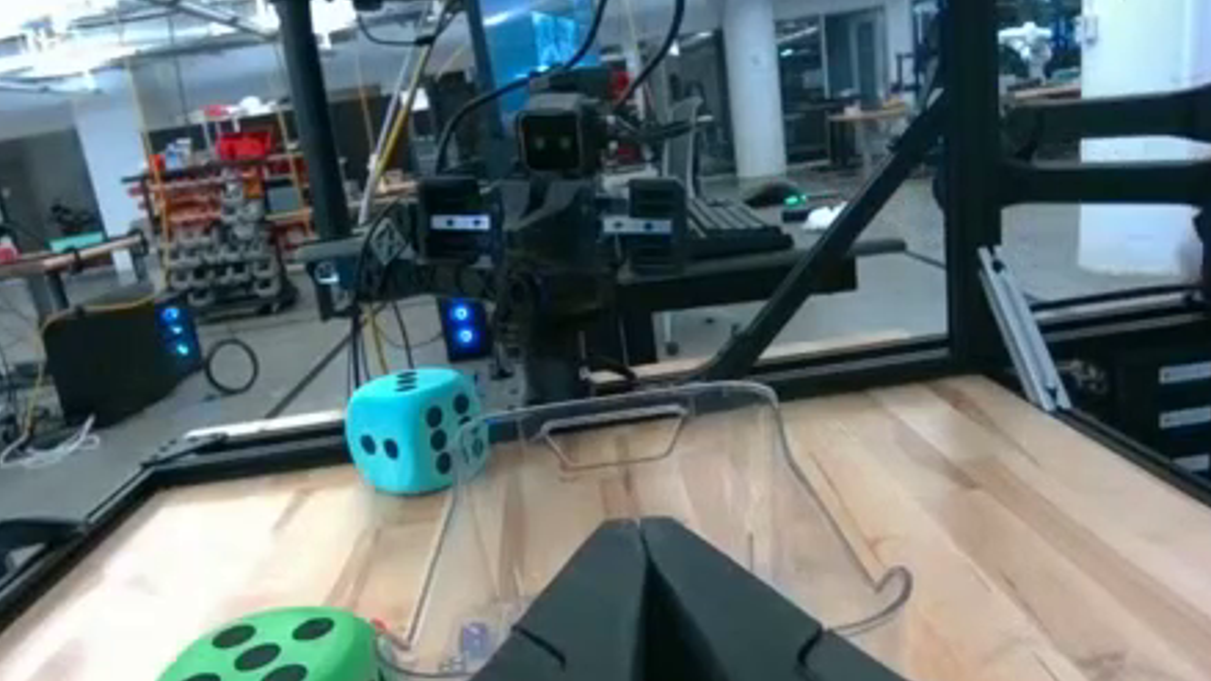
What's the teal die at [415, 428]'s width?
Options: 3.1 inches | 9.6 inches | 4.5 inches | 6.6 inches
4.5 inches
